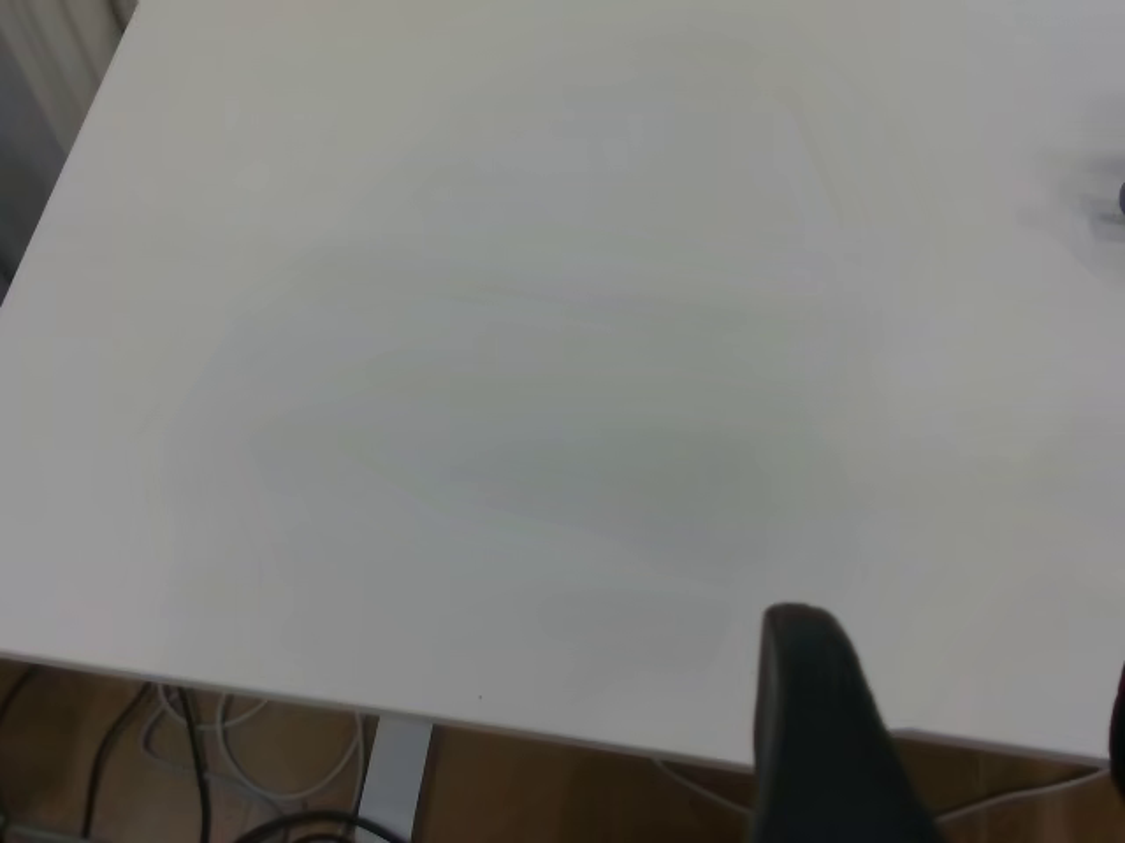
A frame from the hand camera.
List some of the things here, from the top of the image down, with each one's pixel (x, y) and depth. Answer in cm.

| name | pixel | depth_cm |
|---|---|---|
| black cable | [97, 770] | 134.6 |
| black cable | [308, 817] | 129.2 |

